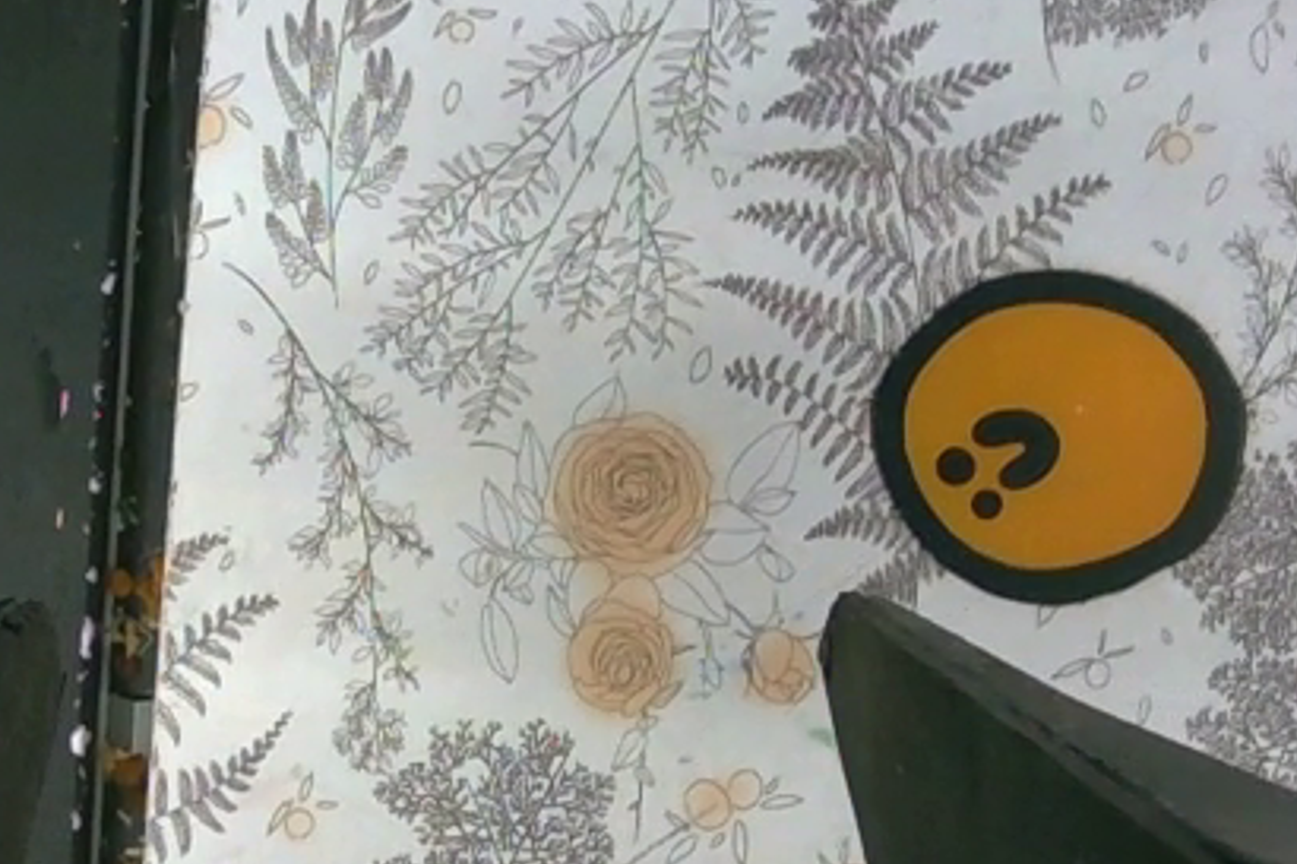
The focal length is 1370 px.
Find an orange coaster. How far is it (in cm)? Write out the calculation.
Location: (1061, 397)
Edges: (902, 511), (1216, 354)
Size in the image = sqrt((1216 - 902)^2 + (511 - 354)^2) = 351 px
Real size: about 8.7 cm
Distance = focal length * real size / size in the image = 1370 * 8.7 / 351 = 34.0 cm
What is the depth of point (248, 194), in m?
0.338
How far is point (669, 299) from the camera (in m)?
0.339
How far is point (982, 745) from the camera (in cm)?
10.6
